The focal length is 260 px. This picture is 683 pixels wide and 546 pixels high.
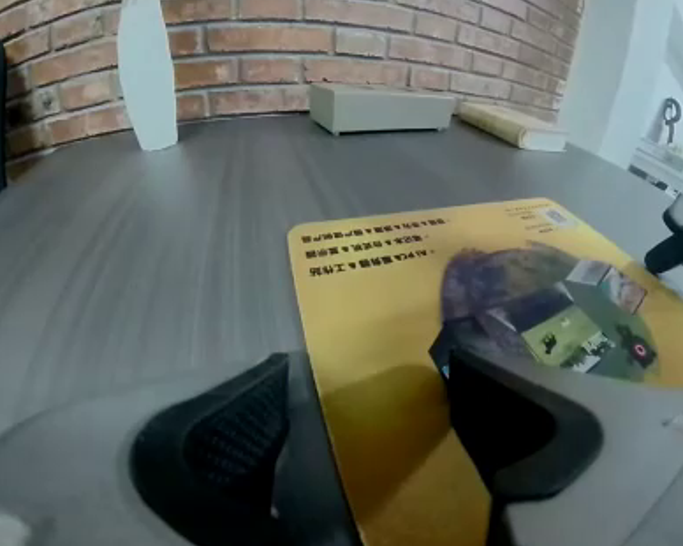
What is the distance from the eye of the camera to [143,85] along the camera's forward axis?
0.821 ft

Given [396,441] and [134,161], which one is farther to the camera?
[134,161]

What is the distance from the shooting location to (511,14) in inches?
15.89

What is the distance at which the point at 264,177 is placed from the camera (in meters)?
0.255

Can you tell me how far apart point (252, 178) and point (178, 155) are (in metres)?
0.143

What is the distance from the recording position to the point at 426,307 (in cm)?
14.2

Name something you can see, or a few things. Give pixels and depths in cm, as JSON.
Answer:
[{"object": "tall white vase", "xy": [148, 73], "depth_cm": 24.4}]

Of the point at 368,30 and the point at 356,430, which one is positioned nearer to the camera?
the point at 356,430

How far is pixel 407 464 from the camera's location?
0.294 feet

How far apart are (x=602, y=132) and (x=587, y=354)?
955 mm

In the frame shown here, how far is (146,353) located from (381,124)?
16.38 inches

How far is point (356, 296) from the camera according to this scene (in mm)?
147

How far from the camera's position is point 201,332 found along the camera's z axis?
128 millimetres

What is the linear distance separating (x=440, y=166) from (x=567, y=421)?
31.5 centimetres

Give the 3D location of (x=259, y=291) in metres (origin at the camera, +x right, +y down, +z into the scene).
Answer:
(-0.046, 0.011, 0.149)

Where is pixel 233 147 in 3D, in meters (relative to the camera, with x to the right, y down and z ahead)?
(-0.150, -0.165, 0.322)

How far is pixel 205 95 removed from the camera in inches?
15.95

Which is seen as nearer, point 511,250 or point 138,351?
point 138,351
